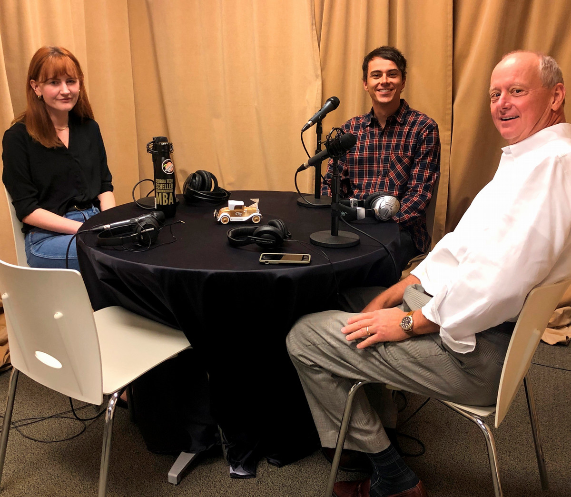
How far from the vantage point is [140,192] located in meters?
3.71

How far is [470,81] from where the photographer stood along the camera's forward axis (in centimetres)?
277

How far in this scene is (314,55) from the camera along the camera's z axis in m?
3.13

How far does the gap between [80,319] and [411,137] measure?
6.03ft

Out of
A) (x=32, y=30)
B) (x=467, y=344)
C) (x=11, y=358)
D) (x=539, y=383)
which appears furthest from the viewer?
(x=32, y=30)

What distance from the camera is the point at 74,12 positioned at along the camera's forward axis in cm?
301

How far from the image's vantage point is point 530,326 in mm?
1170

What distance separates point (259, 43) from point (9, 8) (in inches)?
57.8

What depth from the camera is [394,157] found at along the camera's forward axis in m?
2.51

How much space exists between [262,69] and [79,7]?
1182 millimetres

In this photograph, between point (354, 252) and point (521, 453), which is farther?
point (521, 453)

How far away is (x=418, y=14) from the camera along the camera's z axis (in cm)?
284

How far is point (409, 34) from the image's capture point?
2883 mm

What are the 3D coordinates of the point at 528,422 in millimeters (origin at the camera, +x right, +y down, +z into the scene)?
(954, 680, 1938)

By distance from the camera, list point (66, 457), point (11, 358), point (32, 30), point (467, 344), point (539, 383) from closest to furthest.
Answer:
point (467, 344)
point (11, 358)
point (66, 457)
point (539, 383)
point (32, 30)

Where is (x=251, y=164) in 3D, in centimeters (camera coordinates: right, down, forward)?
(-25, -60, 356)

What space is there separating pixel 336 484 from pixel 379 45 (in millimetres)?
2439

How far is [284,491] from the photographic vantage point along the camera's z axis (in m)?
1.57

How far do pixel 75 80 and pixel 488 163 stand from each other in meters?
2.27

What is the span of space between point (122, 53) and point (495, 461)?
3.39 metres

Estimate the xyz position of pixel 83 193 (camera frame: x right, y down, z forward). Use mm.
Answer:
(-957, -261, 2350)

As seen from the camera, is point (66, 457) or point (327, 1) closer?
point (66, 457)
